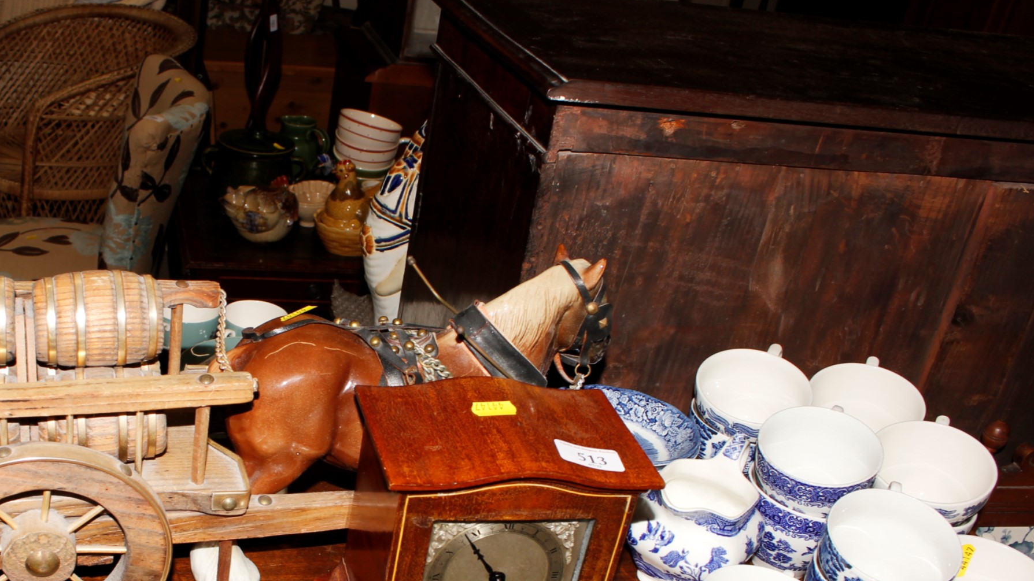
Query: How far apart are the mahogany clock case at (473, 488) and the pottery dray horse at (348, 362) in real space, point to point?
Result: Approximately 0.205 m.
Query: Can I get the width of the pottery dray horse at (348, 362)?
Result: About 0.107 m, judging by the image.
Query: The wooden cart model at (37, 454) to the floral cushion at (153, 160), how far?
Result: I get 0.933 m.
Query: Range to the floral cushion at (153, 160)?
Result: Depth: 1.618 m.
